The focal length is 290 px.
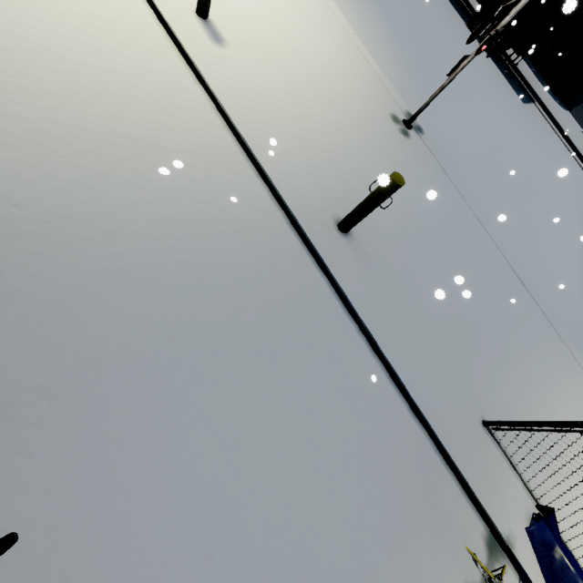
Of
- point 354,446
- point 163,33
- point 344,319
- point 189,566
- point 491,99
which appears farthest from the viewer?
point 491,99

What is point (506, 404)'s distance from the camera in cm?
495

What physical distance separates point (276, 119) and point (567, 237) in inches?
466

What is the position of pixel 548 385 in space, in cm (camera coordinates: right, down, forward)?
(512, 187, 580)

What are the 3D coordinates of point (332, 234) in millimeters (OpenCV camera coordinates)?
(631, -867, 4438)

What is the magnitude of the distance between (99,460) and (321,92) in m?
6.66

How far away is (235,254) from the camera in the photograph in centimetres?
368

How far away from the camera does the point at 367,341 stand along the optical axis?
4191mm

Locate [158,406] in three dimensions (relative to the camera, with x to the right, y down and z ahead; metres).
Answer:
(-1.24, 1.07, 2.71)

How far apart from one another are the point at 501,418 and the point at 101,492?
5.52 meters

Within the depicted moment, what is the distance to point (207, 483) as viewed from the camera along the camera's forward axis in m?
2.68

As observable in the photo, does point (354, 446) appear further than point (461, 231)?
No

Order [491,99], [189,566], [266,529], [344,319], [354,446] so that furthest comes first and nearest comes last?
[491,99], [344,319], [354,446], [266,529], [189,566]

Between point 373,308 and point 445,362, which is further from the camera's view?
point 445,362

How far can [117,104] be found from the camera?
12.1 feet

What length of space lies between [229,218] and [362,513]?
385cm

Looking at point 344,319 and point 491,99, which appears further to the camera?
point 491,99

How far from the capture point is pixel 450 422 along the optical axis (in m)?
4.19

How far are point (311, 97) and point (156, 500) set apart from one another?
643 centimetres

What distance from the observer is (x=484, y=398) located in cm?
472

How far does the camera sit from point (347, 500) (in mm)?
3227

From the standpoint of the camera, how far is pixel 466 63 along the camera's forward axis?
5797 mm

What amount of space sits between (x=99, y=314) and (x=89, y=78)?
3067 mm
